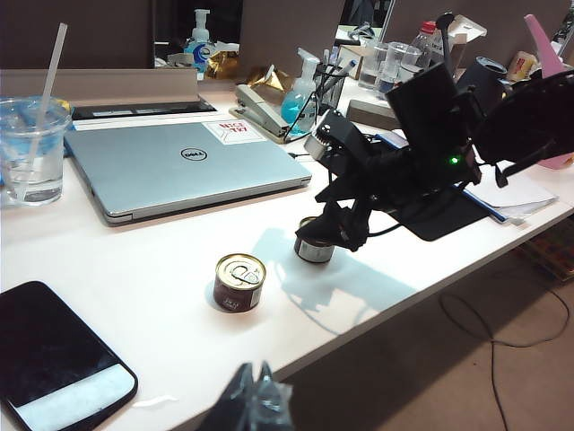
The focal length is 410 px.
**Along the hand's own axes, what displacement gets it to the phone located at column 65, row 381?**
left: 17.8 cm; down: 19.8 cm; forward: 15.9 cm

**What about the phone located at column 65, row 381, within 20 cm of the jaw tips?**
no

